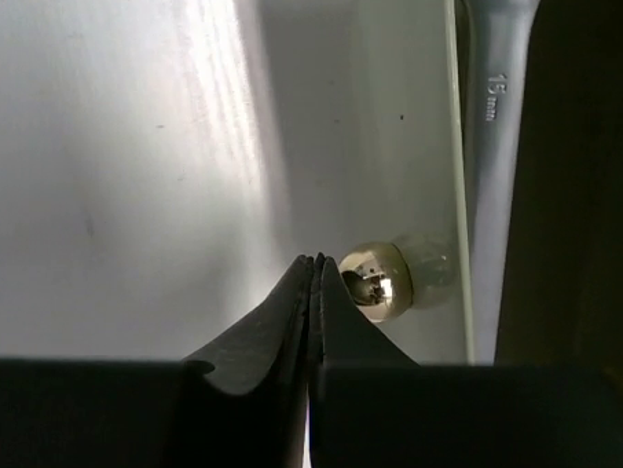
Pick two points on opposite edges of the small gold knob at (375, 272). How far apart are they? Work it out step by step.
Physical size ≈ 2.0 cm
Opposite edges: (363, 246), (397, 315)
Size in pixels = √((397 − 363)² + (315 − 246)²) = 77 px
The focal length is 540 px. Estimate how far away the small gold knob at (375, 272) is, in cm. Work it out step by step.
Distance from the camera = focal length × physical size / size in pixels = 540 × 2.0 / 77 = 14.0 cm
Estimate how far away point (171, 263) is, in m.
0.190
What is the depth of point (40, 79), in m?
0.162
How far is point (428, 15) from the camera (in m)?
0.112
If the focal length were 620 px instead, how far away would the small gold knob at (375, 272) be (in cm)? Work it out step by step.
Distance from the camera = focal length × physical size / size in pixels = 620 × 2.0 / 77 = 16.1 cm
